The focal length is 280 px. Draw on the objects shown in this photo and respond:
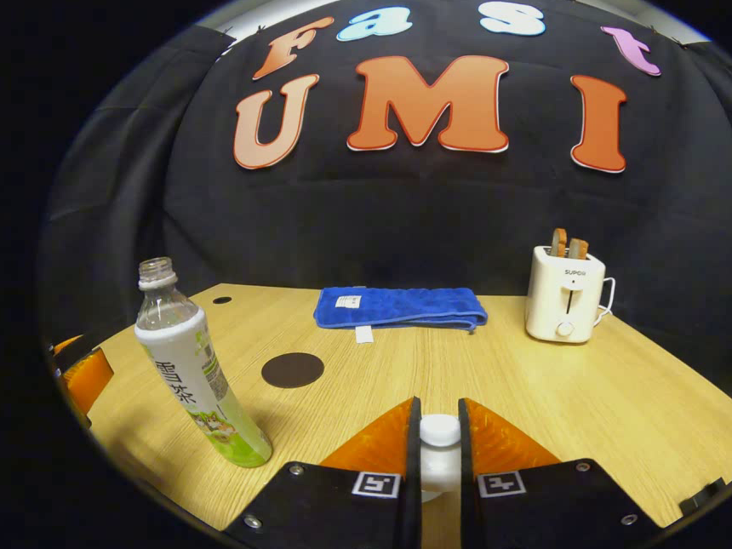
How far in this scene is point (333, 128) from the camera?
23.13 inches

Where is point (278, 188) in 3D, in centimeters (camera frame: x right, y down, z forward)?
(-24.5, -25.6, 67.7)

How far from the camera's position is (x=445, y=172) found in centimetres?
56.1

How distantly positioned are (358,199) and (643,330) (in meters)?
0.882

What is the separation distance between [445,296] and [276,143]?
63.3cm

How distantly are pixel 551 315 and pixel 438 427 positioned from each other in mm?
389

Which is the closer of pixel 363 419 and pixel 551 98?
pixel 363 419

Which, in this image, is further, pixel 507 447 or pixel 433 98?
pixel 433 98

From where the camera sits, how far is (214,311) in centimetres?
62.4

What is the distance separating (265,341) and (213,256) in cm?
52.8

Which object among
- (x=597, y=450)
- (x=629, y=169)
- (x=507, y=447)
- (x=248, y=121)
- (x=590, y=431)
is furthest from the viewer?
(x=248, y=121)

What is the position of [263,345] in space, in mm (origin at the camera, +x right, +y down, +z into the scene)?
(-190, 137, 451)

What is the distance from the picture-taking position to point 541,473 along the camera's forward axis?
51mm

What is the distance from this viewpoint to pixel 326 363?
389mm

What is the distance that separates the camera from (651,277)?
42.2cm

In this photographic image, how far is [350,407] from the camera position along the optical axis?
0.932 feet

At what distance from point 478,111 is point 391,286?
53.9 cm

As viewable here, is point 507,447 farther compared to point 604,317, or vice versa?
point 604,317

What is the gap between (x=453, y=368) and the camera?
34.8 cm

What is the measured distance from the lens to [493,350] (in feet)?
1.262

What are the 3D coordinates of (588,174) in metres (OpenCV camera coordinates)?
(0.512, -0.290, 0.450)

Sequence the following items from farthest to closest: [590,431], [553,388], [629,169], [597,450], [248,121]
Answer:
1. [248,121]
2. [629,169]
3. [553,388]
4. [590,431]
5. [597,450]

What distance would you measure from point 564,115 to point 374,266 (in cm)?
65.5
